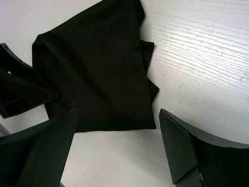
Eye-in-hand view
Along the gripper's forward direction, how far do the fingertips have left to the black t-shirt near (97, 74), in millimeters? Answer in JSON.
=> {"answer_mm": 97}
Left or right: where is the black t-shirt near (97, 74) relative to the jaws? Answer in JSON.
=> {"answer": "left"}
